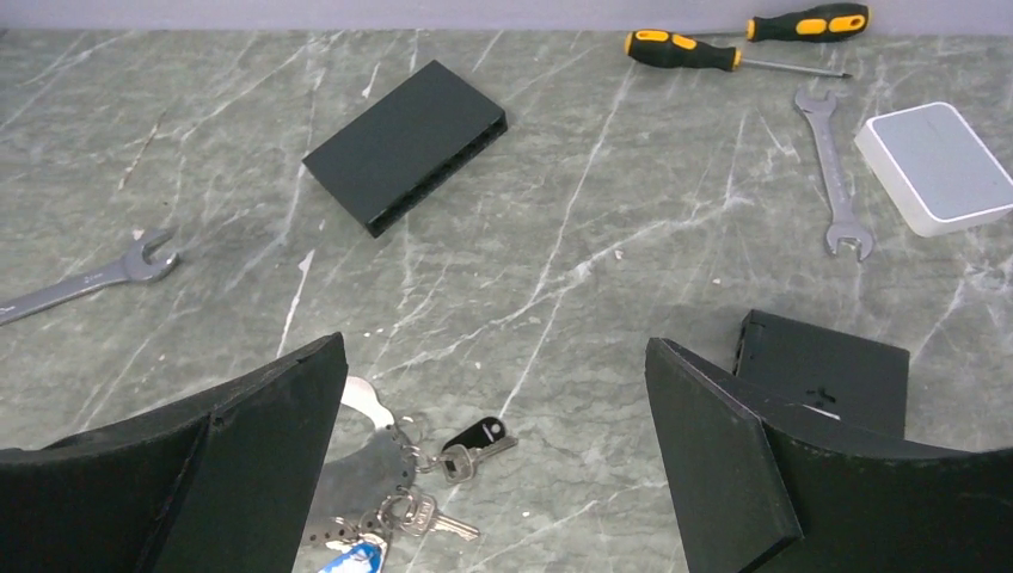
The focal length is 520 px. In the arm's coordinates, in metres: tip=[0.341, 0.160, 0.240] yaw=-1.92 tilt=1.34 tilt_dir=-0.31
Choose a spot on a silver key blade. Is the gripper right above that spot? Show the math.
Silver key blade: at (427, 519)
Going straight down, the gripper lands at: (557, 462)
Offset right in the image ≈ -0.088 m
Offset up in the image ≈ -0.036 m
Image right, in the arm's axes = (cos(yaw), sin(yaw)) = (cos(-1.92), sin(-1.92)) = (-0.342, -0.940)
Image up, in the arm's axes = (-sin(yaw), cos(yaw)) = (0.940, -0.342)
Move = offset right · image right + offset up · image up = -0.088 · (-0.342, -0.940) + (-0.036) · (0.940, -0.342) = (-0.004, 0.095) m
Goal = tip + move = (0.341, 0.160) + (-0.004, 0.095) = (0.337, 0.255) m
Distance to move = √((-0.004)² + 0.095²) = 0.095 m
Lined up (within 0.02 m)? 0.095 ≥ 0.02, so no
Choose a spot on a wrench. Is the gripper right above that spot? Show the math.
Wrench: at (846, 229)
Going straight down, the gripper lands at: (557, 462)
Offset right in the image ≈ 0.227 m
Offset up in the image ≈ 0.166 m
Image right, in the arm's axes = (cos(yaw), sin(yaw)) = (cos(-1.92), sin(-1.92)) = (-0.342, -0.940)
Image up, in the arm's axes = (-sin(yaw), cos(yaw)) = (0.940, -0.342)
Move = offset right · image right + offset up · image up = 0.227 · (-0.342, -0.940) + 0.166 · (0.940, -0.342) = (0.078, -0.270) m
Goal = tip + move = (0.341, 0.160) + (0.078, -0.270) = (0.419, -0.110) m
Distance to move = √(0.078² + (-0.270)²) = 0.281 m
Lined up (within 0.02 m)? 0.281 ≥ 0.02, so no
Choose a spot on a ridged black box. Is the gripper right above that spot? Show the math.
Ridged black box: at (434, 122)
Going straight down, the gripper lands at: (557, 462)
Offset right in the image ≈ -0.098 m
Offset up in the image ≈ 0.286 m
Image right, in the arm's axes = (cos(yaw), sin(yaw)) = (cos(-1.92), sin(-1.92)) = (-0.342, -0.940)
Image up, in the arm's axes = (-sin(yaw), cos(yaw)) = (0.940, -0.342)
Move = offset right · image right + offset up · image up = -0.098 · (-0.342, -0.940) + 0.286 · (0.940, -0.342) = (0.302, -0.006) m
Goal = tip + move = (0.341, 0.160) + (0.302, -0.006) = (0.643, 0.154) m
Distance to move = √(0.302² + (-0.006)²) = 0.302 m
Lined up (within 0.02 m)? 0.302 ≥ 0.02, so no
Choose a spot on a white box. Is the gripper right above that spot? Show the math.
White box: at (944, 178)
Going straight down, the gripper lands at: (557, 462)
Offset right in the image ≈ 0.301 m
Offset up in the image ≈ 0.197 m
Image right, in the arm's axes = (cos(yaw), sin(yaw)) = (cos(-1.92), sin(-1.92)) = (-0.342, -0.940)
Image up, in the arm's axes = (-sin(yaw), cos(yaw)) = (0.940, -0.342)
Move = offset right · image right + offset up · image up = 0.301 · (-0.342, -0.940) + 0.197 · (0.940, -0.342) = (0.082, -0.350) m
Goal = tip + move = (0.341, 0.160) + (0.082, -0.350) = (0.423, -0.190) m
Distance to move = √(0.082² + (-0.350)²) = 0.359 m
Lined up (within 0.02 m)? 0.359 ≥ 0.02, so no
